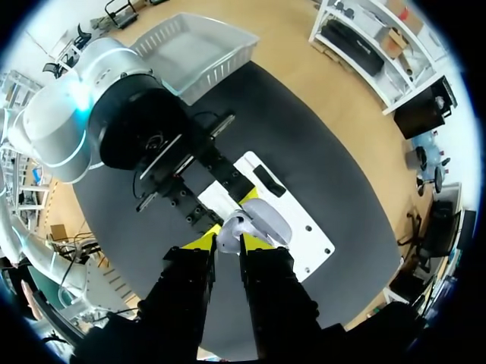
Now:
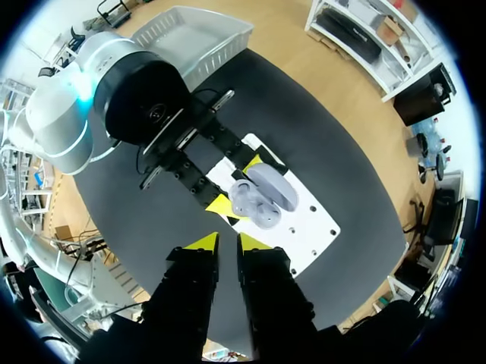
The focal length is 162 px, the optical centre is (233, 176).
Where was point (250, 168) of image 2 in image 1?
[246, 203]
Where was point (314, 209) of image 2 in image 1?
[310, 229]
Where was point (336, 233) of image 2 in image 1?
[330, 251]
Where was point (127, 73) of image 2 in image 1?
[124, 101]
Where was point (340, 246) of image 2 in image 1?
[334, 264]
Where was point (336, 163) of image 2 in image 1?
[334, 183]
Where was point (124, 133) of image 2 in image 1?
[119, 161]
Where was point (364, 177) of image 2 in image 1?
[362, 197]
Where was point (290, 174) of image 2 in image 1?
[287, 195]
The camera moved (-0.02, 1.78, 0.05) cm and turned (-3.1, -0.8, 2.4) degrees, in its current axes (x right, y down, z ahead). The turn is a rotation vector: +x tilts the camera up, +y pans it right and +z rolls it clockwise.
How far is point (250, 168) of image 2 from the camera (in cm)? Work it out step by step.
Same point in image 1: (246, 203)
Lens distortion: small
Corrected for the turn = (246, 203) rotated by (3.1, 0.8, -2.4) degrees = (249, 193)
Shift in y = 193 - 168 = 25 px
Pixels from centre = 193 - 176 = 17 px
Depth = (focal length · move down - pixels from centre · move ahead) / shift = (162 · 1.78 - 17 · 0.05) / 25 = (288.36 - 0.85) / 25 = 287.51 / 25 = 11.5 cm
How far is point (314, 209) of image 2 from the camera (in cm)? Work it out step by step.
Same point in image 1: (310, 229)
Lens distortion: too large to triangulate
Depth by eye ≈ 29.3 cm
